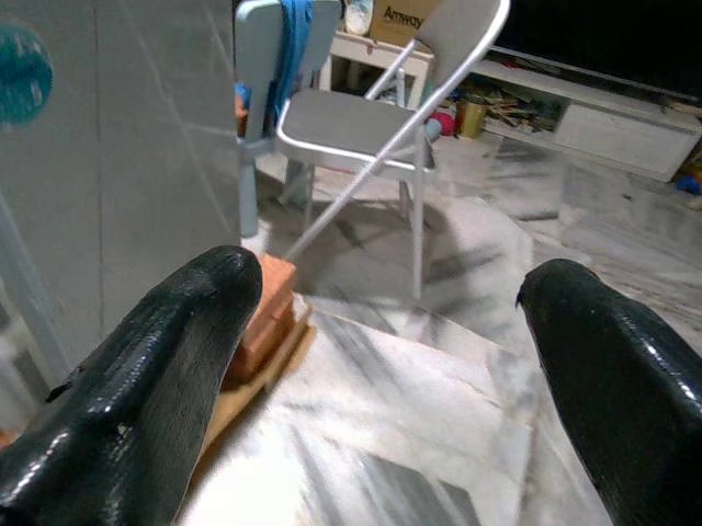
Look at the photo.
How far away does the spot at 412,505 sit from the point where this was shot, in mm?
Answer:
about 836mm
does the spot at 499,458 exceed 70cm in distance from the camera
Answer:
yes
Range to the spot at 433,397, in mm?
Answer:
about 1017mm
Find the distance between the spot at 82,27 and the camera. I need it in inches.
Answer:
about 16.0in
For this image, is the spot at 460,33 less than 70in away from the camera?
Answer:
yes
